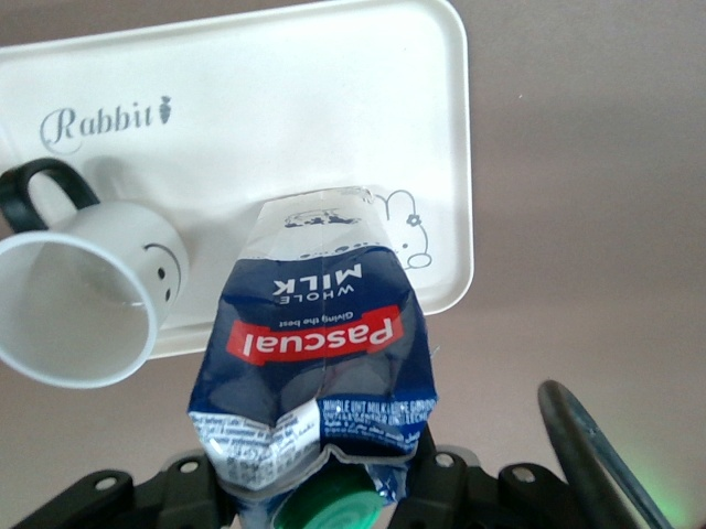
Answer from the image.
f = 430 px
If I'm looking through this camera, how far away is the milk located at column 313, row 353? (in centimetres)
11.4 cm
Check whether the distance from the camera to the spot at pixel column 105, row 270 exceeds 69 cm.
no
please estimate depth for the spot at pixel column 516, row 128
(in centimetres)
29.2 cm
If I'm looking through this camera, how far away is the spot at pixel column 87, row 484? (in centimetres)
10.4 cm
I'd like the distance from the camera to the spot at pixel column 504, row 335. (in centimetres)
36.0 cm
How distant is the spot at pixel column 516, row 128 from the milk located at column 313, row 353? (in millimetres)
246 mm
